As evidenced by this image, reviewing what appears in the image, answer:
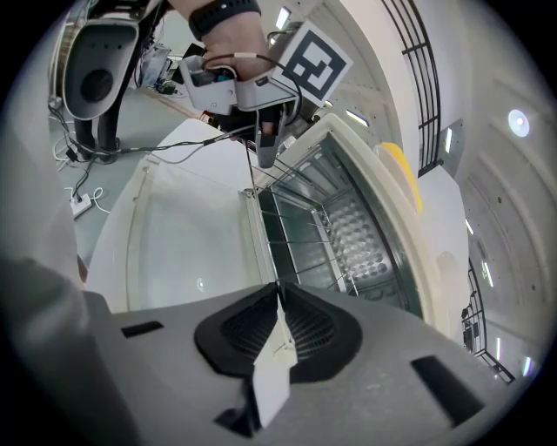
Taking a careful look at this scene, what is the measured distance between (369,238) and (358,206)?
0.325 feet

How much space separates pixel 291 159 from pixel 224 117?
0.14 m

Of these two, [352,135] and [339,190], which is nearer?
[352,135]

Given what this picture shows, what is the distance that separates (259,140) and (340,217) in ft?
1.12

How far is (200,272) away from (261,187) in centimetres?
20.6

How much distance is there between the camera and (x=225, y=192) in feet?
0.92

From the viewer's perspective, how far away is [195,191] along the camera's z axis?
0.23 m

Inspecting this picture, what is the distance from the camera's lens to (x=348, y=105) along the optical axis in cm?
285.8

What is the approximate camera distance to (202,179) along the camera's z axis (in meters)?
0.25

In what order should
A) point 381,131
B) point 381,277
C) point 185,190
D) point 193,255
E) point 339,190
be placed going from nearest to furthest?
1. point 193,255
2. point 185,190
3. point 381,277
4. point 339,190
5. point 381,131

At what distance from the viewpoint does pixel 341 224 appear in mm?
390

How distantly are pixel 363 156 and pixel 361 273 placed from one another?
32.8 centimetres

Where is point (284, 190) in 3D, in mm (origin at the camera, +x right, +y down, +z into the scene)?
(11, -69, 312)

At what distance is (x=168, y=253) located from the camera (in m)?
0.15

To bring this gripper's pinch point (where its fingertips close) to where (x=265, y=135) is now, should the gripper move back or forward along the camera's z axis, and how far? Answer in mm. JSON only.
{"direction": "forward", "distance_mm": 39}

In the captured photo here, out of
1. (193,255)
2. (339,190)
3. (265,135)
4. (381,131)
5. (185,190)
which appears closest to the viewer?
(265,135)

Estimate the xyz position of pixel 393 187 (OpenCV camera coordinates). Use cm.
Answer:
(13.0, -3.5, 11.9)

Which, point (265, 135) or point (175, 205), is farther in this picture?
point (175, 205)

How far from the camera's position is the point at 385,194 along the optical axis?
12.7 cm

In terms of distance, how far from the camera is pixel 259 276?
0.24 metres

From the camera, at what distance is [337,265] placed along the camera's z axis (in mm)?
372

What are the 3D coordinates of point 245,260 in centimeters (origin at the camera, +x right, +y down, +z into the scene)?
(-6.3, 8.0, 23.5)

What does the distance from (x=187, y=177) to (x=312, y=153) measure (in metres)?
0.25

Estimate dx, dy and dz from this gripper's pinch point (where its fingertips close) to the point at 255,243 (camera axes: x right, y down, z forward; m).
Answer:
(-0.041, -0.003, 0.150)

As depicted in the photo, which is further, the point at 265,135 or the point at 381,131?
the point at 381,131

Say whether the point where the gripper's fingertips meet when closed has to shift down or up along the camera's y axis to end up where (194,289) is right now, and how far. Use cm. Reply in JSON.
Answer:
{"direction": "down", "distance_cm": 5.0}

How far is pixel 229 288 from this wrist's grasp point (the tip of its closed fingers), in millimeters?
128
